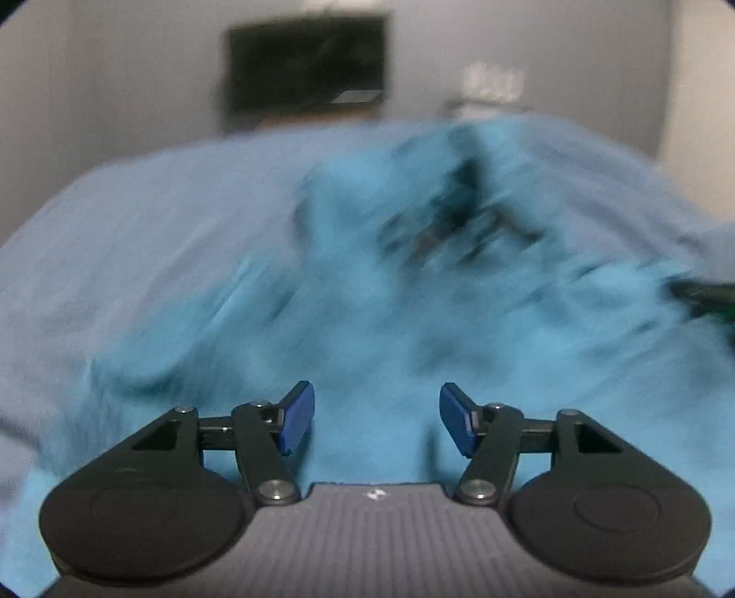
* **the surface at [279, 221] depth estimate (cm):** 39
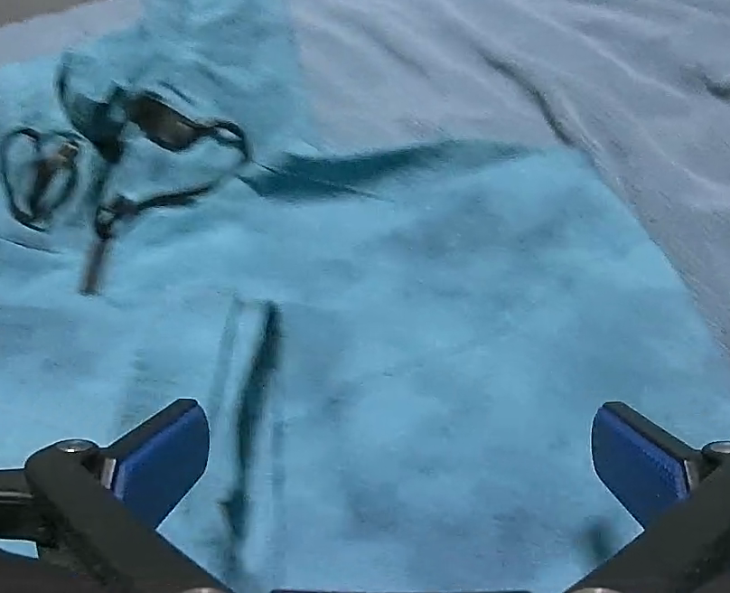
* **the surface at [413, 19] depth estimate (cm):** 64
